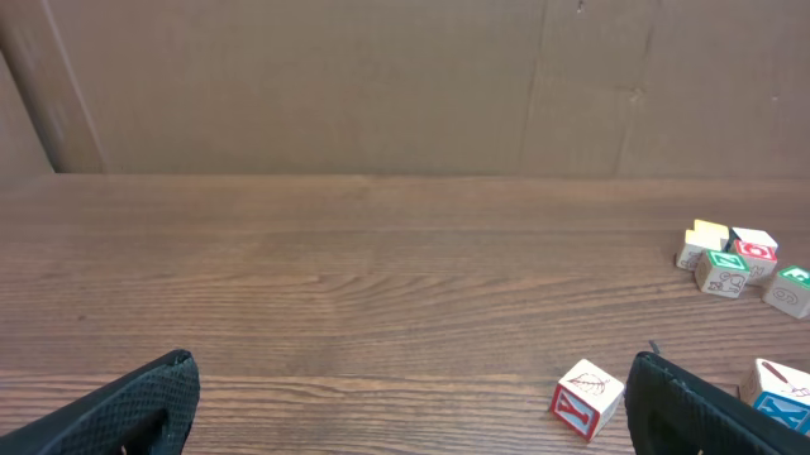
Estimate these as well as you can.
Q1. how far left-right is the white cube @ column 775, row 386 relative to the hand
A1. The TCP must translate sideways to align with the white cube @ column 775, row 386, by 0.235 metres right.

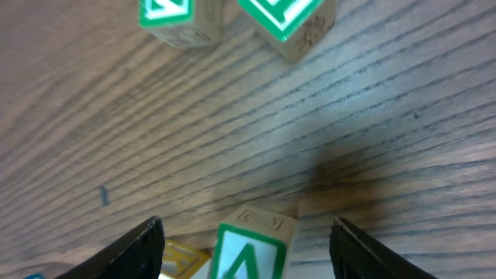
Q2. how far left-right is the block @ column 256, row 235 relative to the hand
A2. The TCP must translate sideways to align with the block @ column 256, row 235, by 0.004 metres right.

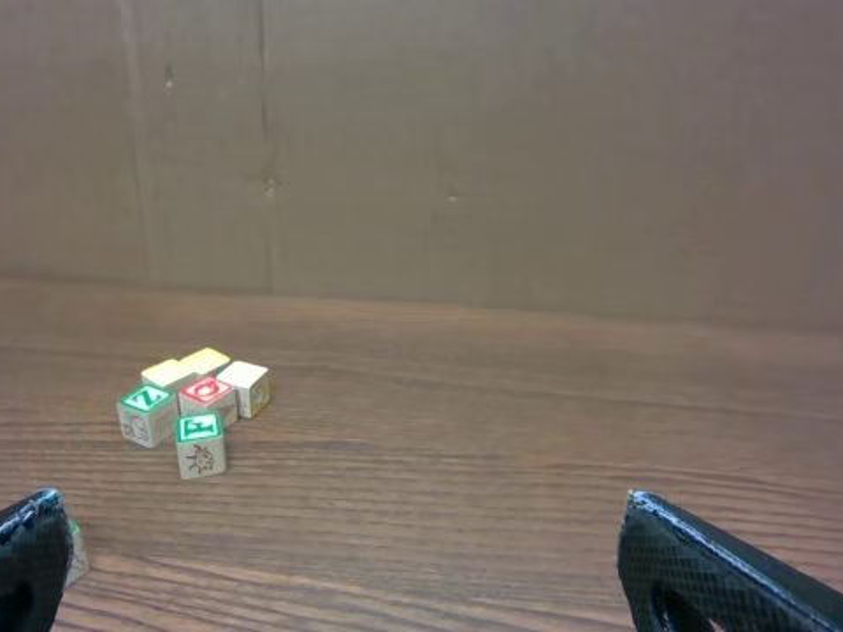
Q3. how far left-right is the white cube @ column 148, row 406 relative to the hand
A3. The TCP must translate sideways to align with the white cube @ column 148, row 406, by 0.137 metres left.

